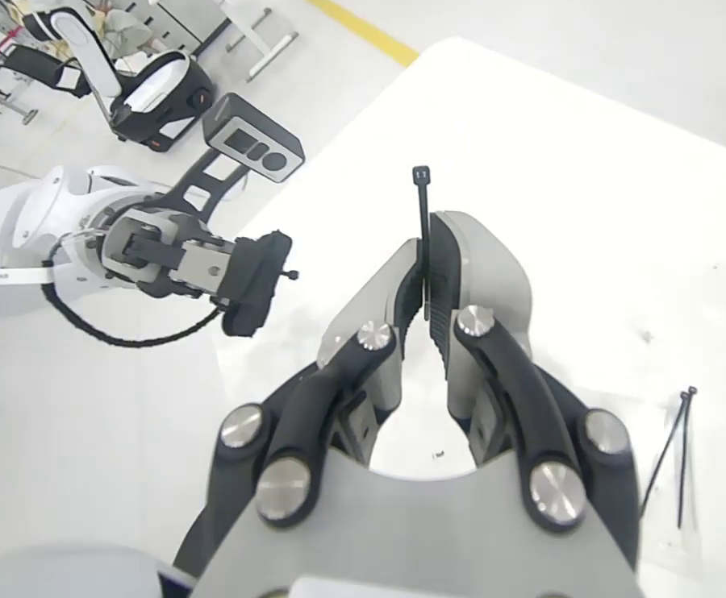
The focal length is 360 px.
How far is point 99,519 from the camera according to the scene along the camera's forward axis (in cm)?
182.4

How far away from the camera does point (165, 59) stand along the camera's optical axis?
2.591 metres

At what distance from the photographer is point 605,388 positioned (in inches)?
11.09

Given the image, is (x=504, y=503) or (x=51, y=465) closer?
(x=504, y=503)

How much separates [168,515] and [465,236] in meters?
1.846

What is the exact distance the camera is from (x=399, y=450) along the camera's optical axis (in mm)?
375

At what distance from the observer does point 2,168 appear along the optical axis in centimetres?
432.1

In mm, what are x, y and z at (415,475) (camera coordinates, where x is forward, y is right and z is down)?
(359, 52, 158)

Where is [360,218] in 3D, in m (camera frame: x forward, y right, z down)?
(0.493, 0.000, -0.114)

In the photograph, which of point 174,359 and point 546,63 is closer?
point 546,63

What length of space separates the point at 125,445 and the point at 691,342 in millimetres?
2137

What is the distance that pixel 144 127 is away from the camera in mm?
2576

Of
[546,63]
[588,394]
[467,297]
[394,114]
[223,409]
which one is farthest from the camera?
[223,409]

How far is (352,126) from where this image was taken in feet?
1.865

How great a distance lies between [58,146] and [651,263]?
516.3 cm

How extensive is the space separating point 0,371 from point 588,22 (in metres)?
3.847

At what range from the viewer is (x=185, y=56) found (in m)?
2.536

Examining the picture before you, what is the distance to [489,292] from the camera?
3.60 inches

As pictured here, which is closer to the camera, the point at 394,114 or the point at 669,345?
the point at 669,345

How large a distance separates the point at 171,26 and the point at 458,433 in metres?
3.799

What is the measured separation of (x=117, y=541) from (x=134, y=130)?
232.6 cm

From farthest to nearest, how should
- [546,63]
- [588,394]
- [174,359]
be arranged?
[174,359] > [546,63] > [588,394]

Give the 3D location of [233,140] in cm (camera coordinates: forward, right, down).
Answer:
(26.3, -9.2, -11.7)
